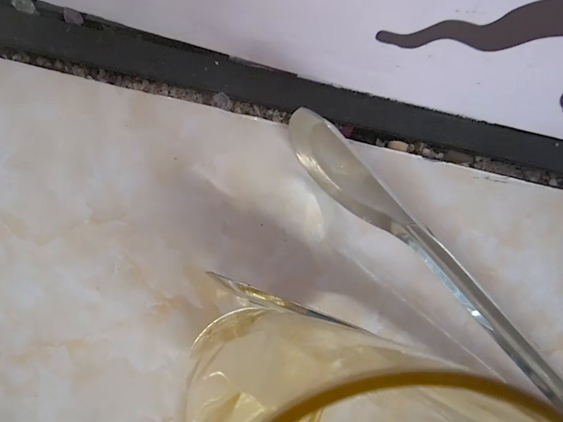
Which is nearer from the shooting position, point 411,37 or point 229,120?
point 229,120

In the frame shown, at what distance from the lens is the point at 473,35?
0.30 m

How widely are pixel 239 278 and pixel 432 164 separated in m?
0.13

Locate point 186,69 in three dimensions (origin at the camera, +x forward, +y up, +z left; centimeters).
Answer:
(28.9, 7.4, 5.5)

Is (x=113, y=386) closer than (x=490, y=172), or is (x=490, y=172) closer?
(x=113, y=386)

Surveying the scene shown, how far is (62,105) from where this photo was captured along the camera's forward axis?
250mm

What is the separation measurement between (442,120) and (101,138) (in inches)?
8.13

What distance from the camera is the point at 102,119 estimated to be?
25.6 centimetres

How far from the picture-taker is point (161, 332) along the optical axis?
243mm

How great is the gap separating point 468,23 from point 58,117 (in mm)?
210

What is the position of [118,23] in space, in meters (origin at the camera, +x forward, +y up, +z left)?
(0.282, 0.098, 0.092)

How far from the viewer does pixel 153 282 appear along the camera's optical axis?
24.7 cm

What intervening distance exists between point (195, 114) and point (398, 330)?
5.96 inches

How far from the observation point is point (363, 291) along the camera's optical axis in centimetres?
28.4

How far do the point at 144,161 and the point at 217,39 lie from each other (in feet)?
0.27

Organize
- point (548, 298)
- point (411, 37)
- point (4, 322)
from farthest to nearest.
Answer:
point (548, 298), point (411, 37), point (4, 322)

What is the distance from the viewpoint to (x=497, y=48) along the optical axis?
0.31 m

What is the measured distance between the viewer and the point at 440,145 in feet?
1.12

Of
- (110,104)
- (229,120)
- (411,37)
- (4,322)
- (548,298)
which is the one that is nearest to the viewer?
(4,322)

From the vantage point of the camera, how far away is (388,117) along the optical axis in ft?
1.09

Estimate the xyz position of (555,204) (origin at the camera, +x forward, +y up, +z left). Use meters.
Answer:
(0.340, 0.001, -0.150)

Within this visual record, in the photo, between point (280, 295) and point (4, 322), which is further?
point (280, 295)

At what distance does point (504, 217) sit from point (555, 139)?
7.8 cm
